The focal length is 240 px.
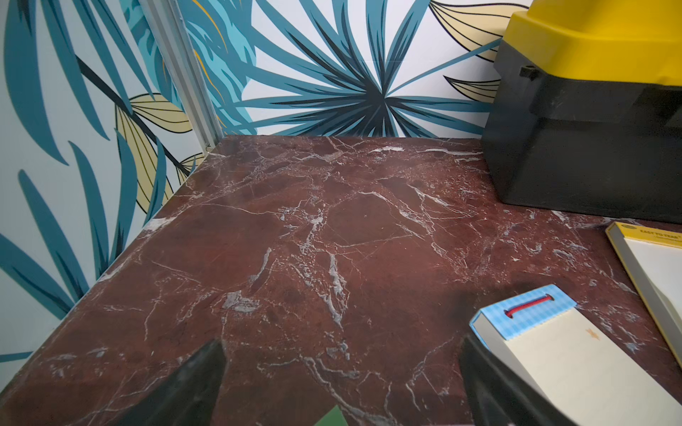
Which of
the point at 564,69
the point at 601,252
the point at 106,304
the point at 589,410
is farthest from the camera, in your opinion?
the point at 601,252

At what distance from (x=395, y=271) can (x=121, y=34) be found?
16.64 inches

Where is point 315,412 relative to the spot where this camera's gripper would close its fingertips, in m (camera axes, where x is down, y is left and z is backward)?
(0.068, 0.016, -0.056)

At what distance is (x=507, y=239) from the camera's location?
245 millimetres

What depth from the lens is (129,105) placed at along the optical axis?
31.1cm

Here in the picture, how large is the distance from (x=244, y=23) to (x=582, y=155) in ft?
1.437

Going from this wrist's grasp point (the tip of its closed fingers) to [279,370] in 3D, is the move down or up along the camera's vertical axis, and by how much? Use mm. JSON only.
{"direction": "down", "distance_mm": 54}

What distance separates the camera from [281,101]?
1.349 ft

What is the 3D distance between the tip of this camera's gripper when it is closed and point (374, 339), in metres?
0.098

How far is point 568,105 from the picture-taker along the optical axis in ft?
0.635

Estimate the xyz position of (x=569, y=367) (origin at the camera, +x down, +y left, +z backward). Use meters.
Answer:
(0.092, -0.145, -0.151)

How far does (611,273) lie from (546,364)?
0.136 metres

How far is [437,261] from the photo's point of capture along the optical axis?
0.750ft

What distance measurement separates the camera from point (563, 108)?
196 millimetres

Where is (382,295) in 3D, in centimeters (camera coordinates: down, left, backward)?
(6.7, -3.7, -20.6)

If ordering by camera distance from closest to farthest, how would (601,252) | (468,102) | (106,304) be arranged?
(106,304), (601,252), (468,102)

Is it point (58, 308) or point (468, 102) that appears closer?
point (58, 308)

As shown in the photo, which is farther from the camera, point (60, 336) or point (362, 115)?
point (362, 115)

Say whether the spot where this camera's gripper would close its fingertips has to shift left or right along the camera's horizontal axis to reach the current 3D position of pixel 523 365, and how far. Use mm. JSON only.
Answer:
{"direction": "right", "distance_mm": 117}

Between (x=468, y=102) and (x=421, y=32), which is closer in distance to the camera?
(x=421, y=32)

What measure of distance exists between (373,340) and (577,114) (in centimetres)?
23.8

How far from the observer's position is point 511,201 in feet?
0.903

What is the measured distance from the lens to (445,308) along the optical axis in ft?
0.644

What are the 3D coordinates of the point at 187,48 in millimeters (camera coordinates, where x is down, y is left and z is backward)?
(-236, 234, -365)

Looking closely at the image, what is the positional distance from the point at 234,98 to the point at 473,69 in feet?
1.272

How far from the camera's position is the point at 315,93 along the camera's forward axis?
399mm

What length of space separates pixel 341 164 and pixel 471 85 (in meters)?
0.237
